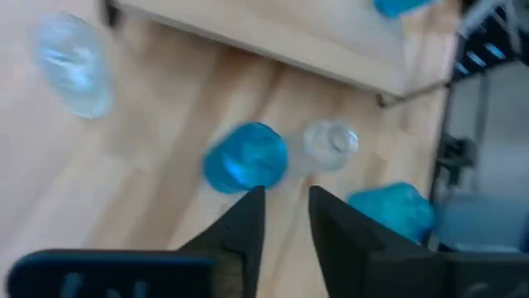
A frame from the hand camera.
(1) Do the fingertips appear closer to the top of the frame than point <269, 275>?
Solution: Yes.
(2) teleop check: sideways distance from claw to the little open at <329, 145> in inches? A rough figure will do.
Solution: 2 inches right.
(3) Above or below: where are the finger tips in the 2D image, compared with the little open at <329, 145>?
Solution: In the 2D image, the finger tips are below the little open at <329, 145>.
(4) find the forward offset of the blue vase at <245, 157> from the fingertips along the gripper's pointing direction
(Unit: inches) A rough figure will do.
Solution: About 5 inches.
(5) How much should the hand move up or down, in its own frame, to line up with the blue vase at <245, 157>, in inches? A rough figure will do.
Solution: 1 inch down.
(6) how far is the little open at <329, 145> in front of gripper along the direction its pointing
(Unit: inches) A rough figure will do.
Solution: About 6 inches.
